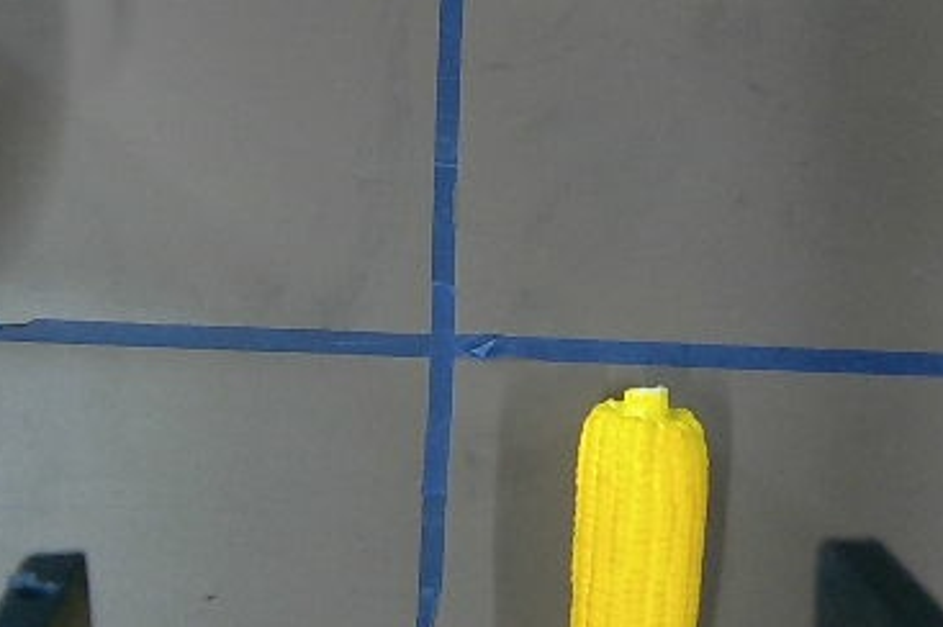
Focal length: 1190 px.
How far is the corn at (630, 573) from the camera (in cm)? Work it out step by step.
True span ≈ 4.8 cm
Endpoints: (575, 571), (701, 576)
Span in the image = √((701 - 575)² + (576 - 571)²) = 126 px
Distance = focal length · true span / span in the image = 1190 · 4.8 / 126 = 45.3 cm
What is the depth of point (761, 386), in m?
0.499
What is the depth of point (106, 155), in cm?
50.6
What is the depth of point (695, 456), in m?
0.461
